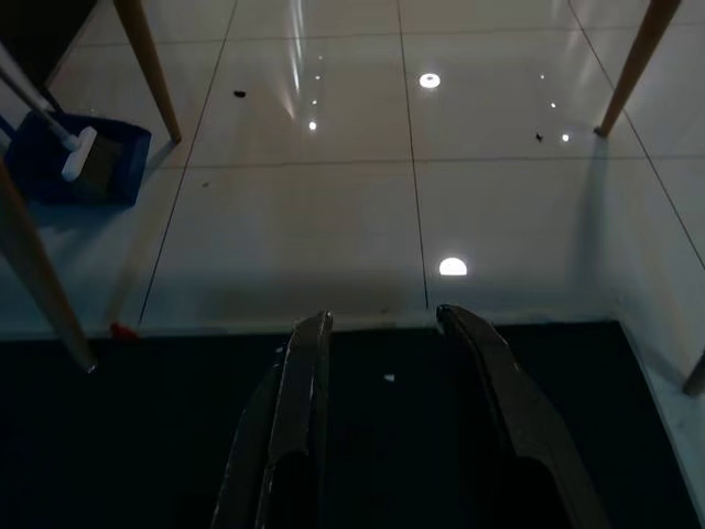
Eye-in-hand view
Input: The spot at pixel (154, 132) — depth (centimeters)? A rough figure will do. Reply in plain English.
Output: The depth is 121cm.
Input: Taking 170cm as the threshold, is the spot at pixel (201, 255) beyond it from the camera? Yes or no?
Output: no
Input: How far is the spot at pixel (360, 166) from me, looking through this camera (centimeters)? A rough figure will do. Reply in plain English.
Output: 111cm.
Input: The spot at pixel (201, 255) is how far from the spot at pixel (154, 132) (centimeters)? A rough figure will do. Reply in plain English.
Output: They're about 45cm apart.
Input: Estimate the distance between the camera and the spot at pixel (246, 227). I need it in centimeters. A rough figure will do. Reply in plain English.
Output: Close to 101cm.
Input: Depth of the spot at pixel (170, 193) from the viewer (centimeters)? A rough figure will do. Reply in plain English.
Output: Depth: 108cm.
